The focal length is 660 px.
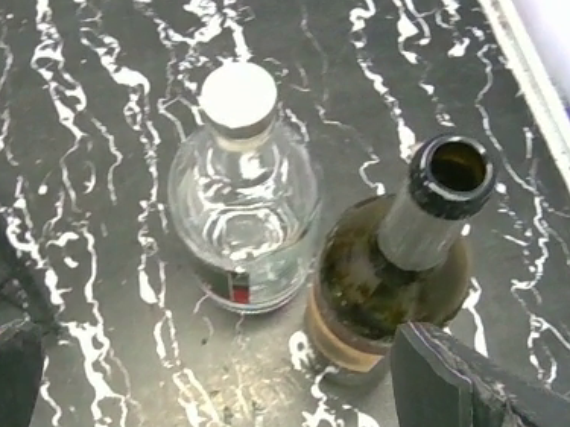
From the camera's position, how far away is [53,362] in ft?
1.564

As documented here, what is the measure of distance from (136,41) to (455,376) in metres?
0.529

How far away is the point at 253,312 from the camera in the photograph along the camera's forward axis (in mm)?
485

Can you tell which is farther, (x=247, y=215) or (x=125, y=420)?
(x=125, y=420)

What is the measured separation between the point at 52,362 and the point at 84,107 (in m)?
0.216

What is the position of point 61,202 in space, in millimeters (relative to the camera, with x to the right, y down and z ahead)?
(-180, -8, 524)

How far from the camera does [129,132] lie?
549mm

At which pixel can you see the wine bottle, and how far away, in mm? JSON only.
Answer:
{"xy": [389, 275], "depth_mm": 287}

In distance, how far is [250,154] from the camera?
31.8cm

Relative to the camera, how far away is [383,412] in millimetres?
471

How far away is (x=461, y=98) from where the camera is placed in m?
0.569

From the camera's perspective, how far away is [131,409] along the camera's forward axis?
465 mm

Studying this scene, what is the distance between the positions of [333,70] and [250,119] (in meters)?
0.302

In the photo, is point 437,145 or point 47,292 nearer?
point 437,145

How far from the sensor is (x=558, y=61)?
0.598 meters

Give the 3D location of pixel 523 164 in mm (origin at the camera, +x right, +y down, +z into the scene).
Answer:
(193, -39, 548)

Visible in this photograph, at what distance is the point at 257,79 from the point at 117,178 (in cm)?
26.7

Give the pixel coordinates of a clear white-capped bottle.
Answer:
(245, 199)

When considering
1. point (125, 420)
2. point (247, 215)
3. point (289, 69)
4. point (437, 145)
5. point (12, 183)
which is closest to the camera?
point (437, 145)
